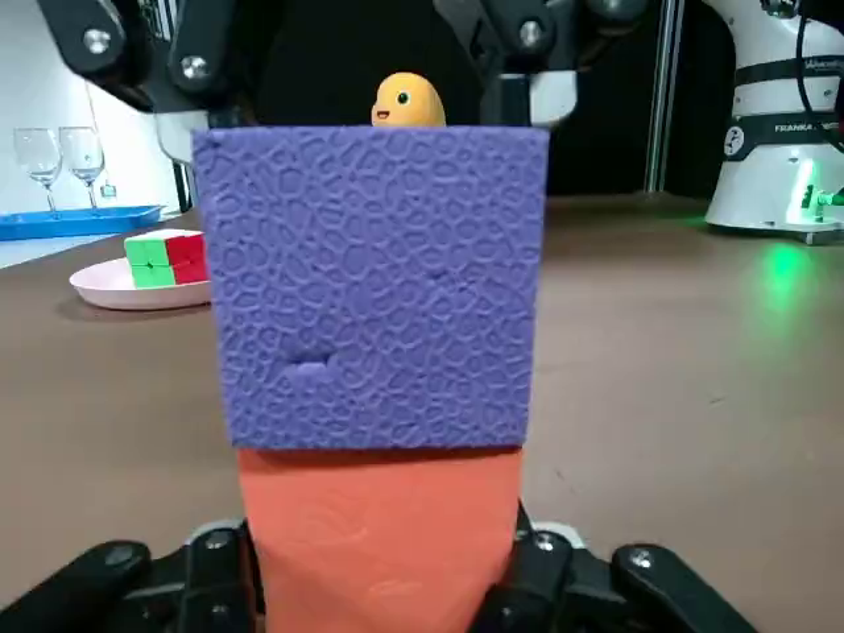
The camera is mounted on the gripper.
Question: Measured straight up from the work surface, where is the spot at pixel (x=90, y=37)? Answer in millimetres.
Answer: 144

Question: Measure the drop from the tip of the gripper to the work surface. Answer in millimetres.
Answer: 22

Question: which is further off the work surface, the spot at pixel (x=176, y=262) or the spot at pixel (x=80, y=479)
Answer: spot at pixel (x=176, y=262)

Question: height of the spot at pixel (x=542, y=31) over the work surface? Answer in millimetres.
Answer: 145

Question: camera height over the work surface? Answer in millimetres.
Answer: 120

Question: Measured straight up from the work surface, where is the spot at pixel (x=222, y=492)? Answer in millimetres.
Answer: 0

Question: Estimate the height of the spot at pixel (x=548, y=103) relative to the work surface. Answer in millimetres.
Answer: 130

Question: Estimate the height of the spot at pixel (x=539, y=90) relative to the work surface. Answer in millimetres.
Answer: 133

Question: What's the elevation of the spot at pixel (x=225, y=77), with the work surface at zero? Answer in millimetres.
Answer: 137

